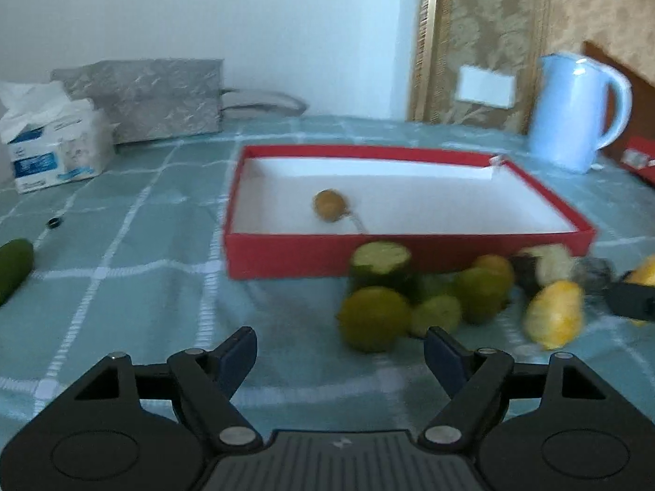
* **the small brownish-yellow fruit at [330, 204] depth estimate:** 270 mm.
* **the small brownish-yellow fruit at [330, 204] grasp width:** 24 mm.
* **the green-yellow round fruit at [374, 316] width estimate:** 37 mm.
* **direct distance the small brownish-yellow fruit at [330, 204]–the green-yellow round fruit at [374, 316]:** 127 mm.
